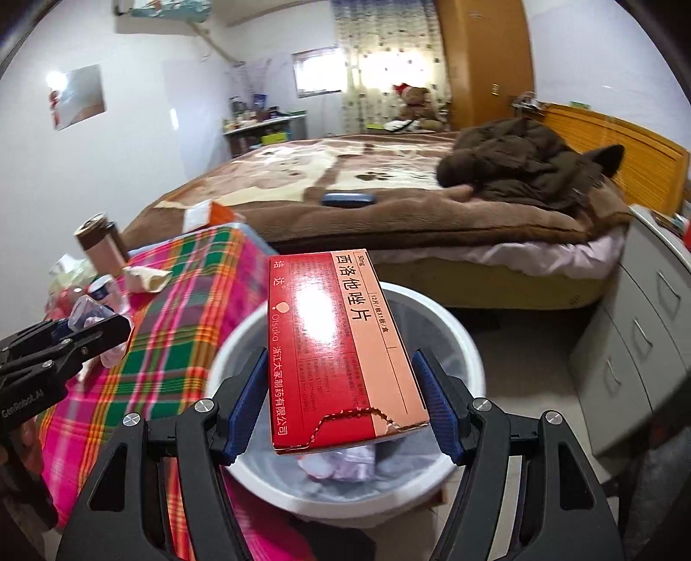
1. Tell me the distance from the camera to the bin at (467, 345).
207 mm.
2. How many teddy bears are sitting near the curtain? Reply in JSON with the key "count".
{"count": 1}
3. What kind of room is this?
A bedroom
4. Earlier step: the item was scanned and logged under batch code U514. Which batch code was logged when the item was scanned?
U514
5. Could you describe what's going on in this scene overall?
A gripper with blue pads holds a red and peach box with Chinese writing above a round, pale container with a liner. Beside it is a surface covered in a bright plaid cloth with bottles and other items on it. Behind are a bed with a brown patterned blanket, a grey set of drawers and a patterned curtain at the back.
